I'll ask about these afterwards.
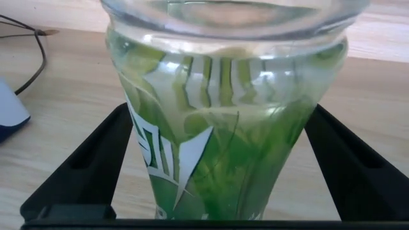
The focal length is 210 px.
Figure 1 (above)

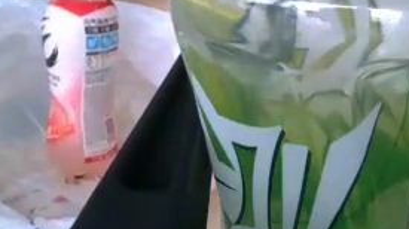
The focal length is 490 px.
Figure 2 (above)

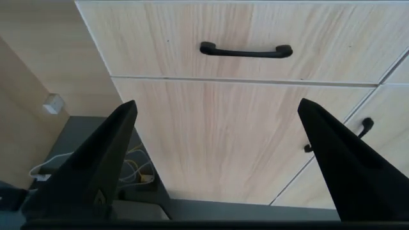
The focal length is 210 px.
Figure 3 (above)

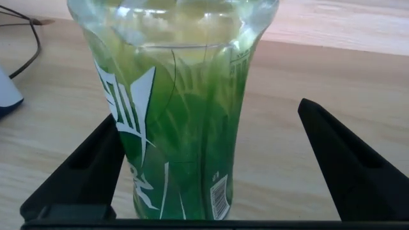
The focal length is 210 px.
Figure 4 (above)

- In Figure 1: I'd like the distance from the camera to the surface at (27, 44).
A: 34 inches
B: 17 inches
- B
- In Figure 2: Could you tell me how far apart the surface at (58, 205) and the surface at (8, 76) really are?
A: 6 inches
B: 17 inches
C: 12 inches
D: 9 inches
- A
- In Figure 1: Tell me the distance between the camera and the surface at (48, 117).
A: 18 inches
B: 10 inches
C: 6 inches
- B
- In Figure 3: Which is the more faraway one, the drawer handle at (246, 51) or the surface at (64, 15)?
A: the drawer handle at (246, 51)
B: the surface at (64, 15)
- B
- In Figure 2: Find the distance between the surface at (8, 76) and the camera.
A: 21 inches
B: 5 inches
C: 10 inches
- A
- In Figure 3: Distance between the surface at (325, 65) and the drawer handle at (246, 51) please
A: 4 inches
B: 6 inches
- B
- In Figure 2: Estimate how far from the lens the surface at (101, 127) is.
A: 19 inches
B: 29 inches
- A
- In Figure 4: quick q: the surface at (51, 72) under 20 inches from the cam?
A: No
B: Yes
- B
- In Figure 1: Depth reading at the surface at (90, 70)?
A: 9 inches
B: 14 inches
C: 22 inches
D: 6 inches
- B
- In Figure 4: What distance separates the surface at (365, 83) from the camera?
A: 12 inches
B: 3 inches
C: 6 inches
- A
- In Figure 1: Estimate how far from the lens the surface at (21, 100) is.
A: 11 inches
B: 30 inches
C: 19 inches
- A
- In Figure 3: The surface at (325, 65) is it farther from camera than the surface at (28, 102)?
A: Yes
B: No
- B
